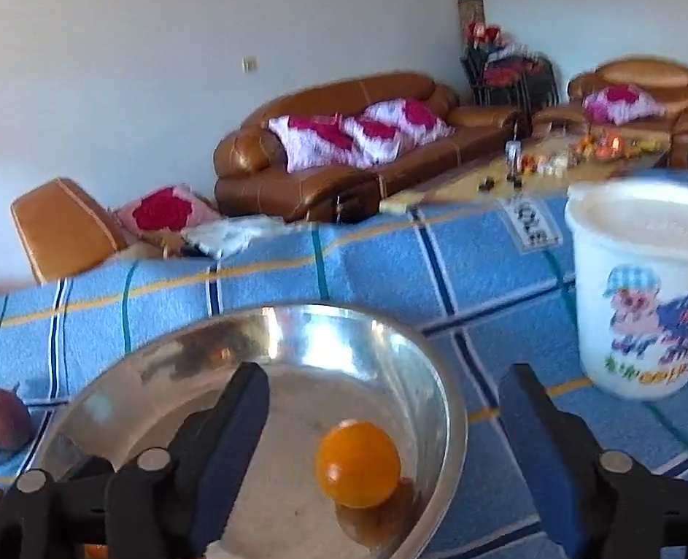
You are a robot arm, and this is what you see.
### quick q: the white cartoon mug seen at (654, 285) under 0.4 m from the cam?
Yes

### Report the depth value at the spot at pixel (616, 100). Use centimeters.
Roughly 255.1 cm

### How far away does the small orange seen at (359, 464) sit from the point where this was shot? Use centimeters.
Roughly 17.3 cm

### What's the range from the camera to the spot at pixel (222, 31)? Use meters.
Roughly 2.438 m

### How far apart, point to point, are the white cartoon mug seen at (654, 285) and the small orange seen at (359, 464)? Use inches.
Roughly 5.8 in

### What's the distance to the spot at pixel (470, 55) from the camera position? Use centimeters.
Roughly 352.8 cm

